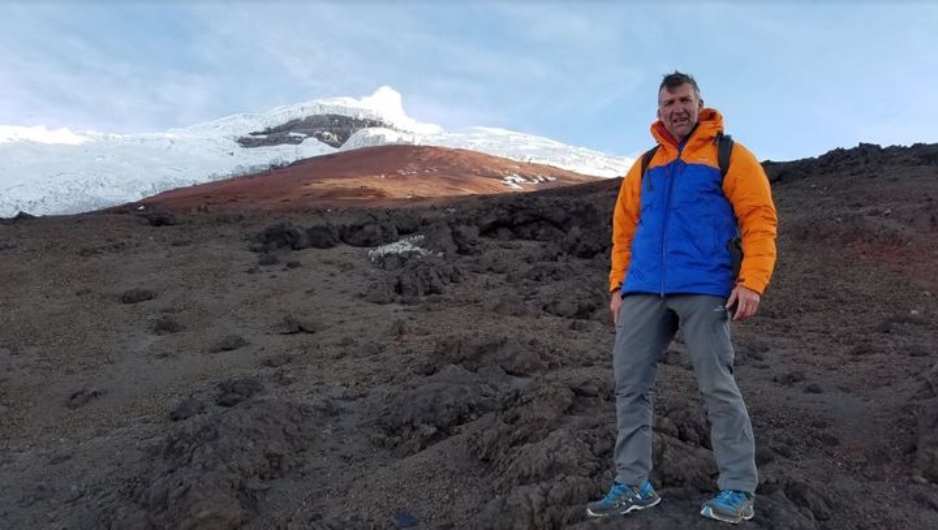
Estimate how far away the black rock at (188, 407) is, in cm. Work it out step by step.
Edges: (168, 417), (202, 401)
True span ~ 25.6 cm
Span in pixels = sqrt((202 - 168)**2 + (417 - 401)**2) = 38 px
Focal length ~ 710 px
Depth = focal length * true span / span in pixels = 710 * 25.6 / 38 = 478.3 cm
